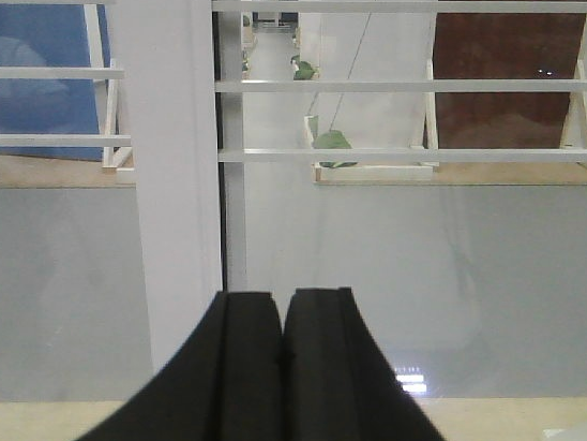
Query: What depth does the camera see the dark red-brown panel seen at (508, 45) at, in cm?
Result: 45.7 cm
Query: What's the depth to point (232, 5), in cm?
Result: 45.5 cm
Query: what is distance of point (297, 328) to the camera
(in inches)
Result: 3.8 in
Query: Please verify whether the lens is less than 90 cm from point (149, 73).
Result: yes
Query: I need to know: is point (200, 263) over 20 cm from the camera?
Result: yes
